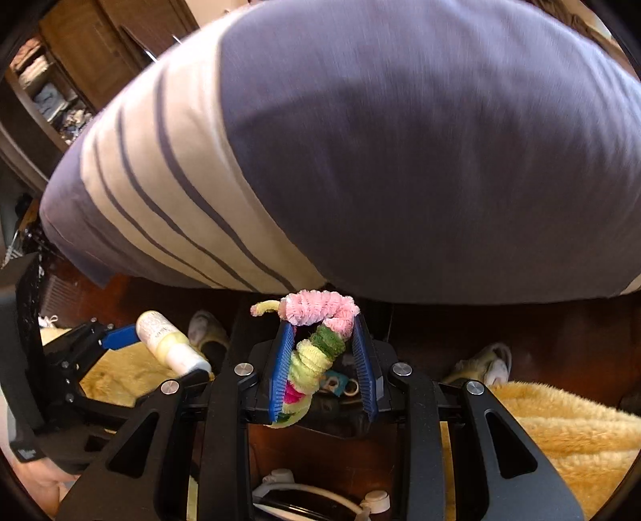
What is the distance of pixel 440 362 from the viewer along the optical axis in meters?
0.410

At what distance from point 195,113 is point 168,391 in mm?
127

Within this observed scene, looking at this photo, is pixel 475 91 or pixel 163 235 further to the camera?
pixel 163 235

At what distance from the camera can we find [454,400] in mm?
64

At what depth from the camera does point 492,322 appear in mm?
398

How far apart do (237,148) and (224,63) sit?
4.9cm

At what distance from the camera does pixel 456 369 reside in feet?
1.204

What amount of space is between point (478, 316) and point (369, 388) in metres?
0.461

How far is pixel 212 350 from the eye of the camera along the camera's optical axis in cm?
46.8

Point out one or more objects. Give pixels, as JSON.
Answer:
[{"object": "fluffy yellow rug", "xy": [561, 432]}, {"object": "dark wooden floor", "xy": [561, 333]}]

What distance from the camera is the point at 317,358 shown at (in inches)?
4.38

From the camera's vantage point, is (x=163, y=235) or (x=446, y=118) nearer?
(x=446, y=118)

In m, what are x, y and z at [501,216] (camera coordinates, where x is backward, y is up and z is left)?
(-0.105, 0.026, -0.098)

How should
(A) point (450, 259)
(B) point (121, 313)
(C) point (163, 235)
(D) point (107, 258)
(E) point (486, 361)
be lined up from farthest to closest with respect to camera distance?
(B) point (121, 313)
(E) point (486, 361)
(D) point (107, 258)
(C) point (163, 235)
(A) point (450, 259)

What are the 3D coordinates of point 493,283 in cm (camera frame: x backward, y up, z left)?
(-17.4, -1.6, -15.0)

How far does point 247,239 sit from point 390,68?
14.9 cm

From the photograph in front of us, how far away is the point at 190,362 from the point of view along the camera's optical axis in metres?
0.139

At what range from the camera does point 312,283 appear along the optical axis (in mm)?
265
